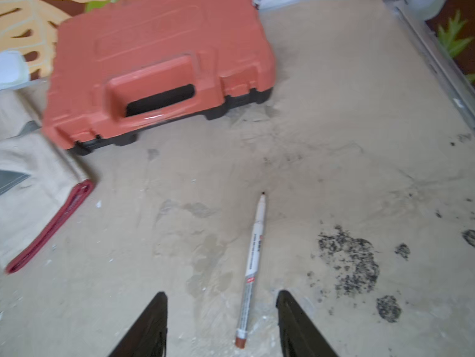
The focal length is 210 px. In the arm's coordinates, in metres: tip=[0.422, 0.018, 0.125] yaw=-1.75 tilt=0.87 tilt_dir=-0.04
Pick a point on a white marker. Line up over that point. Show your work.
White marker: pixel (258, 225)
Spot straight below the gripper: (239, 291)
Gap right in the image ≈ 0.021 m
Gap up in the image ≈ 0.056 m
Image right, in the arm's axes = (cos(yaw), sin(yaw)) = (cos(-1.75), sin(-1.75)) = (-0.178, -0.984)
Image up, in the arm's axes = (-sin(yaw), cos(yaw)) = (0.984, -0.178)
Move = gap right × image right + gap up × image up = 0.021 × (-0.178, -0.984) + 0.056 × (0.984, -0.178) = (0.051, -0.031) m
Target = tip + move = (0.422, 0.018) + (0.051, -0.031) = (0.473, -0.013) m
Length of the move = √(0.051² + (-0.031)²) = 0.060 m
Already lined up (within 0.02 m)? 0.060 ≥ 0.02, so no
